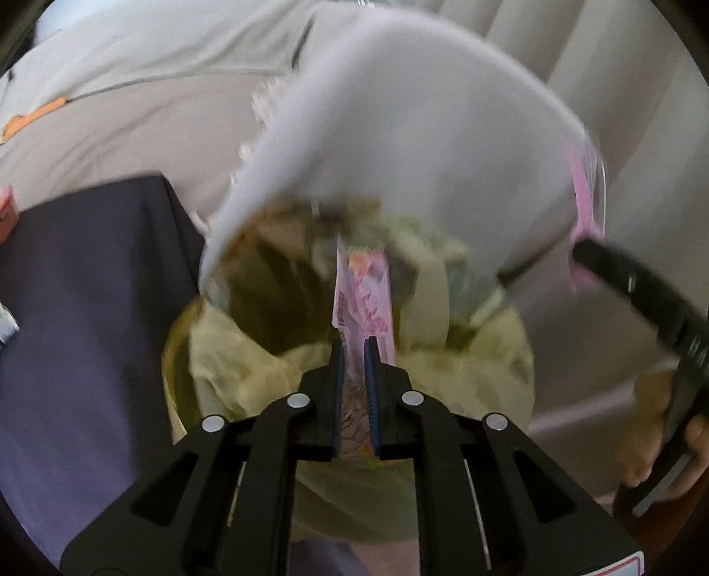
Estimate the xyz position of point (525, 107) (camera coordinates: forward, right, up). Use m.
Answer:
(0.134, 0.125, 0.126)

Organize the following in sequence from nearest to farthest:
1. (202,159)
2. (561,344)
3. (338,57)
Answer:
(338,57)
(202,159)
(561,344)

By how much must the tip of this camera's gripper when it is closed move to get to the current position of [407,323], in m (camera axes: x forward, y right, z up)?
(0.031, 0.034, 0.010)

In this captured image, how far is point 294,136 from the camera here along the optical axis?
0.133 meters

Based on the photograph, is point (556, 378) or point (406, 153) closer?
point (406, 153)

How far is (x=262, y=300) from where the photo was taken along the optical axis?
0.467 feet

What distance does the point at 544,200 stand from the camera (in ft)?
0.696

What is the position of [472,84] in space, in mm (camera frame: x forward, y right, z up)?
(122, 75, 122)

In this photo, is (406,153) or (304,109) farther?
(406,153)

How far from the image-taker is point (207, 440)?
56mm

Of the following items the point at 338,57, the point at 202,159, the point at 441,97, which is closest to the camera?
the point at 338,57

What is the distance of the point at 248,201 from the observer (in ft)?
0.505

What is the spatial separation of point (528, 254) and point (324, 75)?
329 mm

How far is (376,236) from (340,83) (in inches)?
3.68

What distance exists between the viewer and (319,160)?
0.150 m

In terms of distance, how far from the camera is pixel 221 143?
0.908 feet

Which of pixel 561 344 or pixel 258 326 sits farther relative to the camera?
pixel 561 344

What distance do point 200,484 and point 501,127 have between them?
236 millimetres

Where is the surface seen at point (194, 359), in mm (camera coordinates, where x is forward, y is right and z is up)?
(104, -70, -34)

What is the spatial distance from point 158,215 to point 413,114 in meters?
0.191

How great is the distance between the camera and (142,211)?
15.2 cm

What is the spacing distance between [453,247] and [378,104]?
120 millimetres

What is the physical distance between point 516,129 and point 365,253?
0.490ft

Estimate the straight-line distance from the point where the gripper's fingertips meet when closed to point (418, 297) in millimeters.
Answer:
57

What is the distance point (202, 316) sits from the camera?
0.392 ft

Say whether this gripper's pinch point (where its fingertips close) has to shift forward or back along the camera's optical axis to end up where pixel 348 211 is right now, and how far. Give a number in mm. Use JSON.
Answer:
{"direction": "forward", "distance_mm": 41}

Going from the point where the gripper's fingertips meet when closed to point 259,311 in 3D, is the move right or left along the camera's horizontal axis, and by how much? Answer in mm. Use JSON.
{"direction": "left", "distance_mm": 49}
